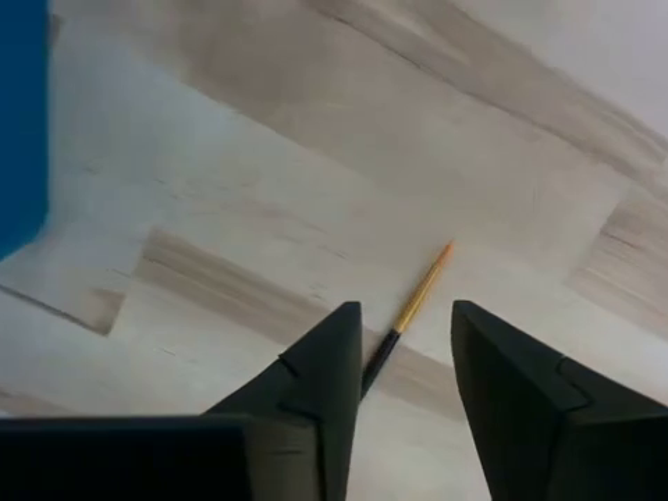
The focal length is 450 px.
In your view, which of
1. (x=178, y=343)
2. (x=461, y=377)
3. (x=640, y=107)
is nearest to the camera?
(x=461, y=377)

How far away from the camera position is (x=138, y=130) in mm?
141

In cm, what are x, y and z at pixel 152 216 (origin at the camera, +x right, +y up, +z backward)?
(-5.7, 1.1, -14.9)

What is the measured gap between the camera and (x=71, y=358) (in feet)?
0.537

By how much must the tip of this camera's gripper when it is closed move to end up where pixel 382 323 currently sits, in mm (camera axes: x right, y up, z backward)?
(-3, -7, -47)

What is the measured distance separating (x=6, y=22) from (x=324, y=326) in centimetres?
10.9

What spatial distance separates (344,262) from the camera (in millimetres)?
150

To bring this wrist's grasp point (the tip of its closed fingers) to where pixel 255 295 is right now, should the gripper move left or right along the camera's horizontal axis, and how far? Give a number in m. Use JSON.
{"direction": "left", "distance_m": 0.046}

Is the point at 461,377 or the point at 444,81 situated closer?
the point at 461,377

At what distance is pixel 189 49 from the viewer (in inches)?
5.27

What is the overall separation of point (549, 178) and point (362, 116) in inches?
2.45

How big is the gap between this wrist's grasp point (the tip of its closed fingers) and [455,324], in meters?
0.010

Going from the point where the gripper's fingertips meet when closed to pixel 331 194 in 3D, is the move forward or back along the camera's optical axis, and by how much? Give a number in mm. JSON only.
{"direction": "forward", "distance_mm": 36}

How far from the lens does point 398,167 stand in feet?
0.460

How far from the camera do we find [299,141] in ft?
0.458

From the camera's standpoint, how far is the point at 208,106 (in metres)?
0.138

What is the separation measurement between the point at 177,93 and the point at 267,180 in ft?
0.118

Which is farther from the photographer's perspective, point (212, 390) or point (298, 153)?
point (212, 390)

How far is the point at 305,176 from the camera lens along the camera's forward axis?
0.143 meters

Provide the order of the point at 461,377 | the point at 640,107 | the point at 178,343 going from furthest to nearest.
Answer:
the point at 178,343 > the point at 640,107 > the point at 461,377

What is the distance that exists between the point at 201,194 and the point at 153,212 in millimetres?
16

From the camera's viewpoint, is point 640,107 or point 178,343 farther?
point 178,343

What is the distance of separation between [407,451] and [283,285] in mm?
79

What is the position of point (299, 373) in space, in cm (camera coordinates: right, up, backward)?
(-0.5, -1.9, -7.0)

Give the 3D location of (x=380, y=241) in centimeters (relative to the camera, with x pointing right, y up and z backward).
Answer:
(1.5, 0.3, -14.7)

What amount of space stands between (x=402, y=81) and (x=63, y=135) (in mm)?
103

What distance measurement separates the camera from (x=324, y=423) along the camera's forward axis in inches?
2.41
